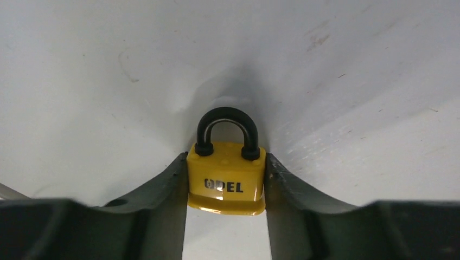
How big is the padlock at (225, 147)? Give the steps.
Physical span ≈ 6.0 cm
Endpoints: (225, 214), (226, 107)
Span in the image = √((226 - 225)² + (214 - 107)²) = 107 px
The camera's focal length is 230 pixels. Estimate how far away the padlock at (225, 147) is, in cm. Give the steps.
Depth = focal length × physical span / span in the image = 230 × 6.0 / 107 = 12.9 cm
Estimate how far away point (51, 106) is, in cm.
13.4
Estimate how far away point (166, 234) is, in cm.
8.0
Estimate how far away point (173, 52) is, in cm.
11.3
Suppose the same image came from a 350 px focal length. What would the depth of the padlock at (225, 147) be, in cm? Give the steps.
Depth = focal length × physical span / span in the image = 350 × 6.0 / 107 = 19.6 cm
